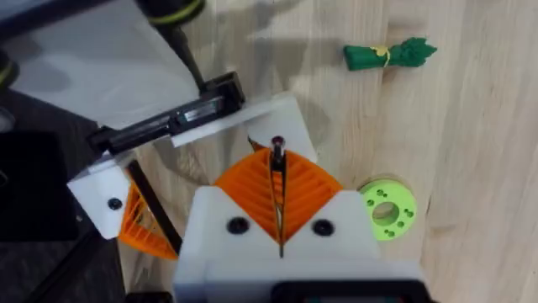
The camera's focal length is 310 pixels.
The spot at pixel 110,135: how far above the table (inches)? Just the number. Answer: 7.8
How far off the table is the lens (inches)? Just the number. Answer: 15.2
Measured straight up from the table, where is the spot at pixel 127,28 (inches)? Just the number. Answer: 10.4
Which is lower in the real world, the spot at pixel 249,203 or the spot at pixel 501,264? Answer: spot at pixel 501,264
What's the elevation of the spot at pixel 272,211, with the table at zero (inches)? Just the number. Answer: 10.9
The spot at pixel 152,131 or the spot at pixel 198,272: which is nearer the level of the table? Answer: spot at pixel 152,131
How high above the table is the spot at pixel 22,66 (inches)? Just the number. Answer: 10.7
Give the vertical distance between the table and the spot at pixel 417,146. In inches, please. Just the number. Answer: 0.0
